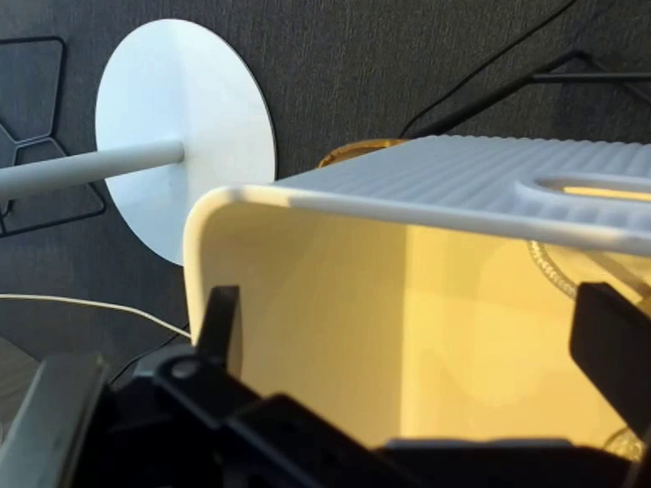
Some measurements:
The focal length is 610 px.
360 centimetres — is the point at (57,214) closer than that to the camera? Yes.
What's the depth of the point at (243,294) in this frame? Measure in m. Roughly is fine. 0.21 metres.
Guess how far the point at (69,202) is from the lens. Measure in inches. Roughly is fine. 67 inches.
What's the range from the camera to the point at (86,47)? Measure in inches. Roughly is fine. 60 inches.
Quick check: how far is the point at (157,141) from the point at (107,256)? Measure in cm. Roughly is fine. 42 centimetres.
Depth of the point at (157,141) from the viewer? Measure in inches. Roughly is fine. 56 inches.
